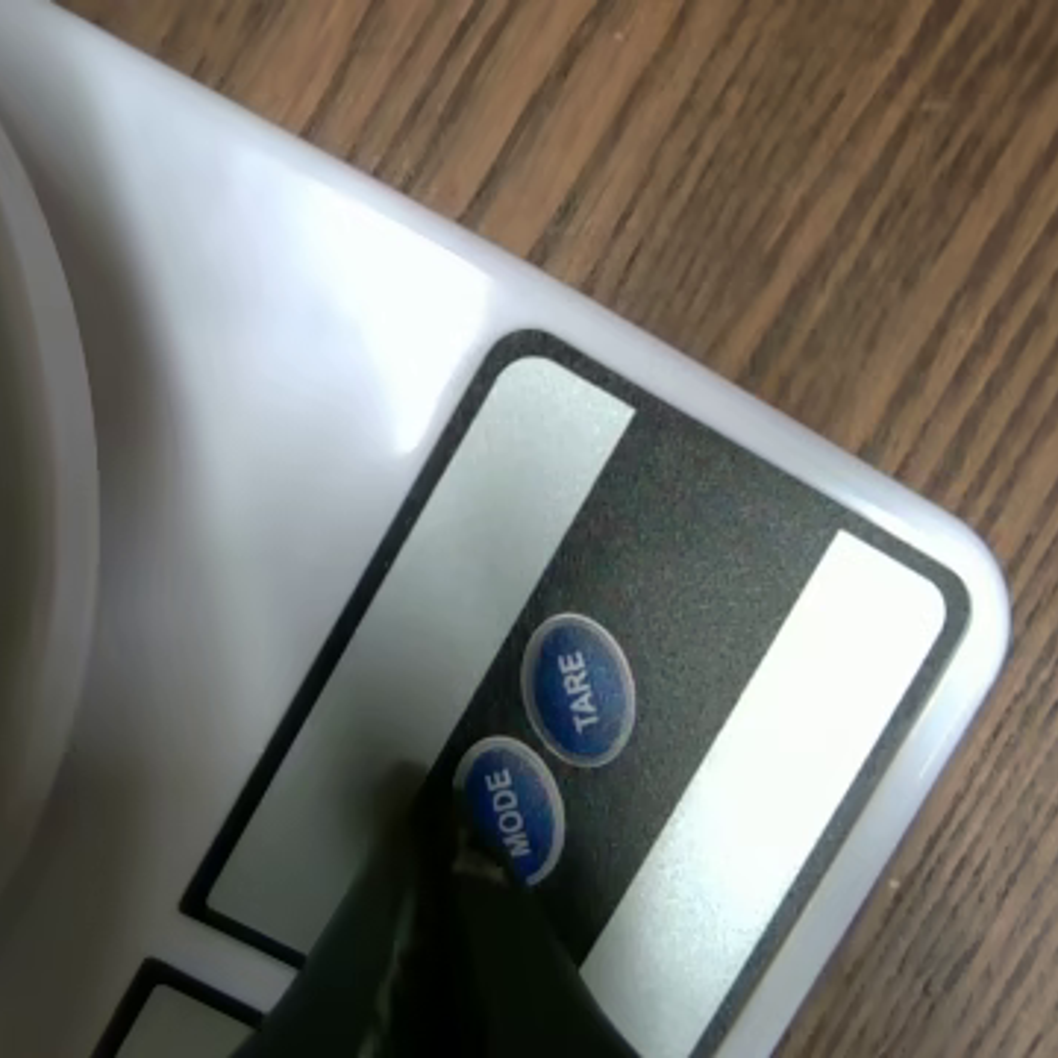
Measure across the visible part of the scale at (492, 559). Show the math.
True span ≈ 9.1 cm
Opposite edges: (98, 534), (999, 576)
Span in the image = √((999 − 98)² + (576 − 534)²) = 902 px
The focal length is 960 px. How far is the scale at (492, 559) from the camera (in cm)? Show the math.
Depth = focal length × true span ÷ span in the image = 960 × 9.1 ÷ 902 = 9.7 cm
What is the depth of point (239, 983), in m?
0.097
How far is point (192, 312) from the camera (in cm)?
9.5
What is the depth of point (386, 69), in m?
0.115
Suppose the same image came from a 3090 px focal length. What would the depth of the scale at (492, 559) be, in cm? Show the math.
Depth = focal length × true span ÷ span in the image = 3090 × 9.1 ÷ 902 = 31.2 cm
